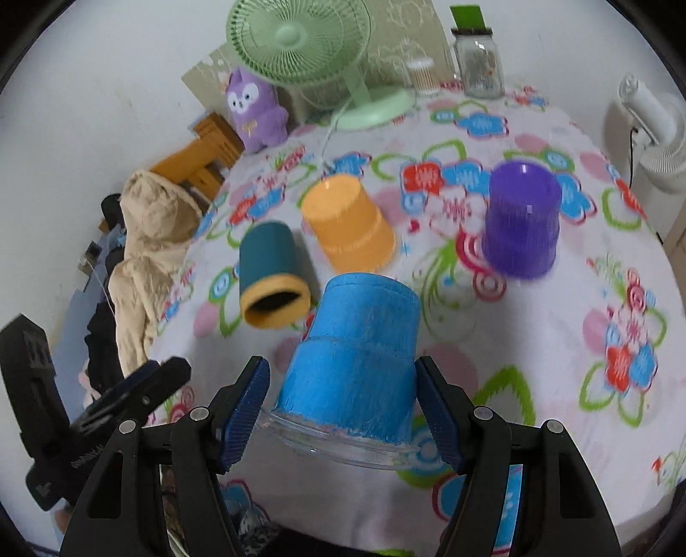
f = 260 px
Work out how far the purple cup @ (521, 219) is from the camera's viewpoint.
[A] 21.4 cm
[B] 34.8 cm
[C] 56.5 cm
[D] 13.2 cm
D
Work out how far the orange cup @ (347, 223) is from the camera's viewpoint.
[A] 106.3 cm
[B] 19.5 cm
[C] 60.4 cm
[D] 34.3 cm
B
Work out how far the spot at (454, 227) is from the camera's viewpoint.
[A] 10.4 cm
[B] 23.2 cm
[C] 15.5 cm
B
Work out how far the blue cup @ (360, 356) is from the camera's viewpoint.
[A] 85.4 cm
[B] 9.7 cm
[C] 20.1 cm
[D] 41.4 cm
B
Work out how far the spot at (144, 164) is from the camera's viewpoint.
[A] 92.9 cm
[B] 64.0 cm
B
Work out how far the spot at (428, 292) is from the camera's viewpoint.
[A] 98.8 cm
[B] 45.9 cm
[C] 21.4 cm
C
